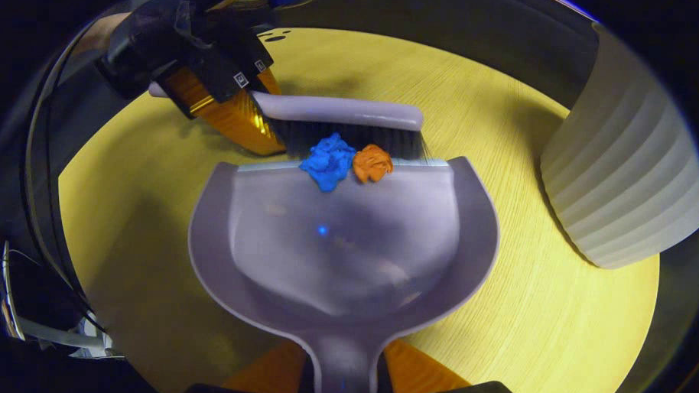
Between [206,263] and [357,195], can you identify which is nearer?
[206,263]

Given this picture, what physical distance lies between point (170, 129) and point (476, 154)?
385 mm

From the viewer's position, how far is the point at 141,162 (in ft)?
0.780

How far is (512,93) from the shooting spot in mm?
311

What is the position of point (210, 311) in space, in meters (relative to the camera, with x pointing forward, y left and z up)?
(0.143, 0.106, -0.095)

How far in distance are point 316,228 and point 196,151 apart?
184mm

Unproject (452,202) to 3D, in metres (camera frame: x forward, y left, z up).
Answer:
(0.170, -0.076, -0.003)

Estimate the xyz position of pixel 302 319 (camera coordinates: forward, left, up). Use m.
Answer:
(0.129, 0.029, -0.085)

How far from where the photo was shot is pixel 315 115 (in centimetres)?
16.9

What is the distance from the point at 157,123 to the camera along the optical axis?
0.932ft

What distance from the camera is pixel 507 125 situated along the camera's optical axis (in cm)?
25.4

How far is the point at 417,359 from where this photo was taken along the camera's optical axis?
3.37 inches

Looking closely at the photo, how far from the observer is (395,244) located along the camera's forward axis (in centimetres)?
15.9

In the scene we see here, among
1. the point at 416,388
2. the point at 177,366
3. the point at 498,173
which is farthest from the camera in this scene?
the point at 498,173

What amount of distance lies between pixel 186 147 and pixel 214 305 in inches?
8.16

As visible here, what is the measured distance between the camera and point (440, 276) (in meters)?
0.143

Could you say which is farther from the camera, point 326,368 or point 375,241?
point 375,241

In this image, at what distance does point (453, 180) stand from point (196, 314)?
0.233 m

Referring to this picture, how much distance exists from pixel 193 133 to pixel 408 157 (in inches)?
10.10

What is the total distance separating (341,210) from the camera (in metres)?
0.174

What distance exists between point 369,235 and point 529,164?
0.210 meters

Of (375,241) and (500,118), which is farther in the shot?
(500,118)

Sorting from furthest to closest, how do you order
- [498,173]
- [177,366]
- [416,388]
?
[498,173], [177,366], [416,388]
